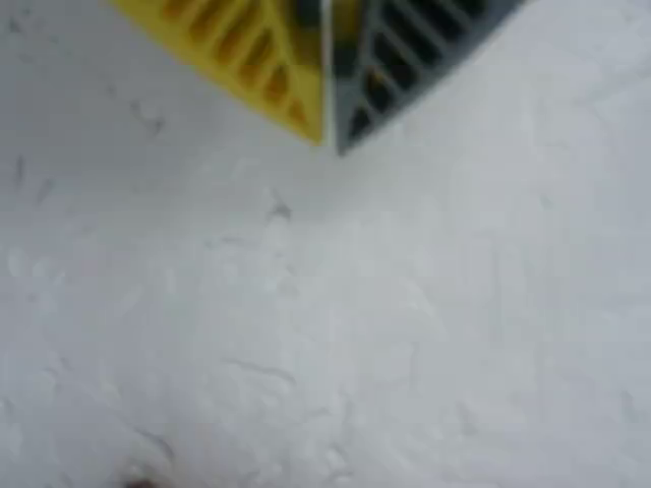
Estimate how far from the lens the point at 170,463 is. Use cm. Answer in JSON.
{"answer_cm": 14.6}

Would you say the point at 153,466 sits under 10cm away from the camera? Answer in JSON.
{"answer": false}

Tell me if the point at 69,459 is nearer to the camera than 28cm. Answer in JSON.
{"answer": true}

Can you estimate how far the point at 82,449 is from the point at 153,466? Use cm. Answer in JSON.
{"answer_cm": 2.3}

